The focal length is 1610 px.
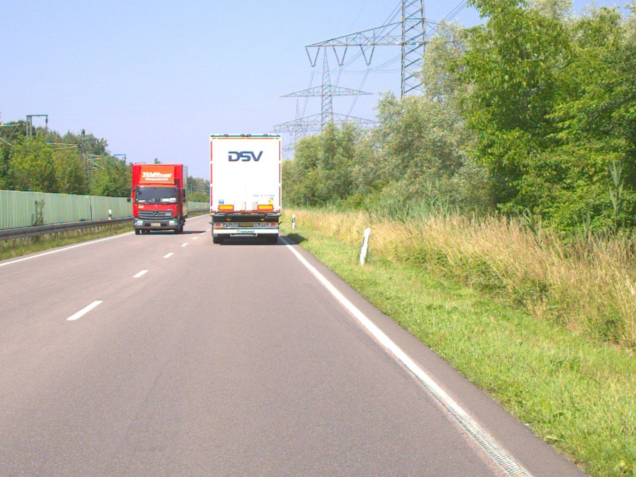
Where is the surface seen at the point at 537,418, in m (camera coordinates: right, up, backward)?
(1.53, -1.25, -11.27)

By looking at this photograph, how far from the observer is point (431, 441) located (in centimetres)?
1047

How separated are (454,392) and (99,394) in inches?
112

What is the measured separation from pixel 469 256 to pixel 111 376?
701 inches

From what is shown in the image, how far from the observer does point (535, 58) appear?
1596 inches

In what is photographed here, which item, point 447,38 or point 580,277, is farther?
point 447,38

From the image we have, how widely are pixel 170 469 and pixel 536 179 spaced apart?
95.7ft

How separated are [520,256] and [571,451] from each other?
15505 millimetres

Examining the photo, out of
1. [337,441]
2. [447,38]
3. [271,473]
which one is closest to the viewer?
[271,473]

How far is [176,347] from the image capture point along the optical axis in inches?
668

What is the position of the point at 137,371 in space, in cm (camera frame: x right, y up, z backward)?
(-163, -120, -1453)

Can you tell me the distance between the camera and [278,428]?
11.0 m

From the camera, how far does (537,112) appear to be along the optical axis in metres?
43.8

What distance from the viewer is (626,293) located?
18580 mm

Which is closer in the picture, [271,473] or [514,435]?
[271,473]

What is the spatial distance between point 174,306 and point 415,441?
13.5 meters

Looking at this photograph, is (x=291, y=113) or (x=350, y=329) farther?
(x=291, y=113)

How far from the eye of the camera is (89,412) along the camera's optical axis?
11641 millimetres

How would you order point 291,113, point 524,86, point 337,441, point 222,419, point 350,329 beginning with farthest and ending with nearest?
point 291,113 > point 524,86 > point 350,329 > point 222,419 > point 337,441

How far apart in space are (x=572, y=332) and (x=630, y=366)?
4.17 meters

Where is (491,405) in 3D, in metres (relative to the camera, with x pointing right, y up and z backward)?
(1.31, -1.25, -12.25)

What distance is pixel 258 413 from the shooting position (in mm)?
11751

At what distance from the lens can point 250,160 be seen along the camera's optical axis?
5664cm
